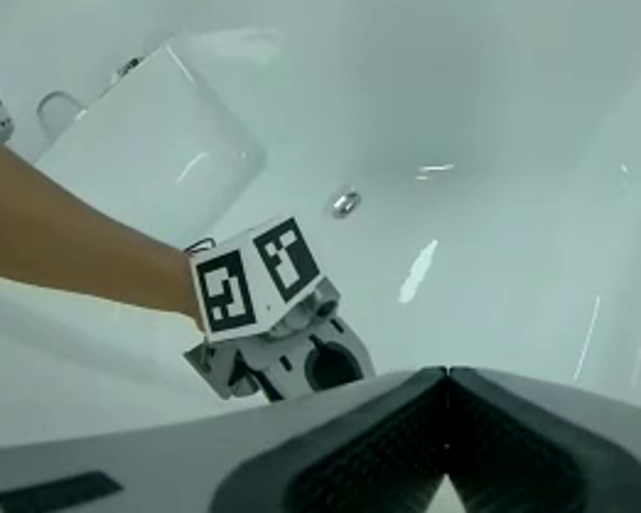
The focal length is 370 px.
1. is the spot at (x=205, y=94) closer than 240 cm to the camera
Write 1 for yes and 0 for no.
1
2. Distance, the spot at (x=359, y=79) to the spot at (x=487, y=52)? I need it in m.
about 0.270 m
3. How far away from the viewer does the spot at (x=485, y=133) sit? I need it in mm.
about 490 mm
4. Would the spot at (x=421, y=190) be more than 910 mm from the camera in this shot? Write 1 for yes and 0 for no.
0
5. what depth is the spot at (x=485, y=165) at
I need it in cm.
about 53.3 cm
